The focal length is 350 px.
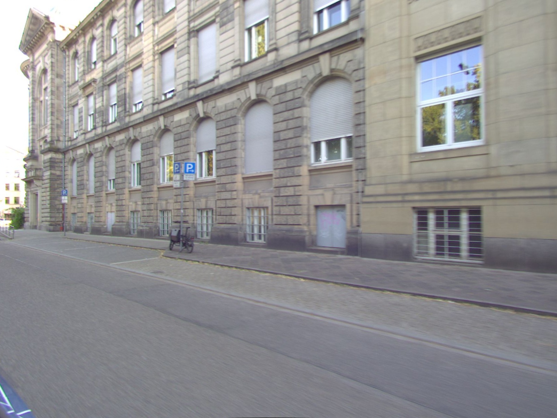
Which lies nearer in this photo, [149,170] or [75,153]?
[149,170]

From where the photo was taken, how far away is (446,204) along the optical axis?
903 centimetres

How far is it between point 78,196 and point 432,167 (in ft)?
86.1

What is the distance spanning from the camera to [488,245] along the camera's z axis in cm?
846

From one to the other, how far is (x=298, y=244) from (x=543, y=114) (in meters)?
7.56

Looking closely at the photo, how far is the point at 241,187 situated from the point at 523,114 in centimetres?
987

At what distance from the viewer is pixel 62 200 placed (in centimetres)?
2438

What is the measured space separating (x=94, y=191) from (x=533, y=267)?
2538 centimetres

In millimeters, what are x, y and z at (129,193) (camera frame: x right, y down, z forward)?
(-9297, -947, 21535)

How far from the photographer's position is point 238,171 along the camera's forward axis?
1472 centimetres

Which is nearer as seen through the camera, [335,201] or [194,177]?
[335,201]

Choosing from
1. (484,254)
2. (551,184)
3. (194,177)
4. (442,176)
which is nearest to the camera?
(551,184)

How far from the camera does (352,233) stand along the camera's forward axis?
10.9 metres

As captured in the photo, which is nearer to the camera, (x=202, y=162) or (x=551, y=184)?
(x=551, y=184)

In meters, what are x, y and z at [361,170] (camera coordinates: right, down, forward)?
(2.57, -1.15, 10.88)

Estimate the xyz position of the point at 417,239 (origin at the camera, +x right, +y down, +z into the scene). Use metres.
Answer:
(3.85, 0.83, 9.69)

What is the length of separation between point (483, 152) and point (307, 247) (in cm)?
595

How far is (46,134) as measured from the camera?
31531mm

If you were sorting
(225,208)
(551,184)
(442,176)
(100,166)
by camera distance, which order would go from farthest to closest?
(100,166)
(225,208)
(442,176)
(551,184)

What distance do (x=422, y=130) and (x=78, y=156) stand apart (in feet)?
85.9

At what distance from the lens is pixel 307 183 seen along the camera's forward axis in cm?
1239

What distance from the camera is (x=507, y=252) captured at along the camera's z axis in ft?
26.8

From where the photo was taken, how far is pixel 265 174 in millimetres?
13799
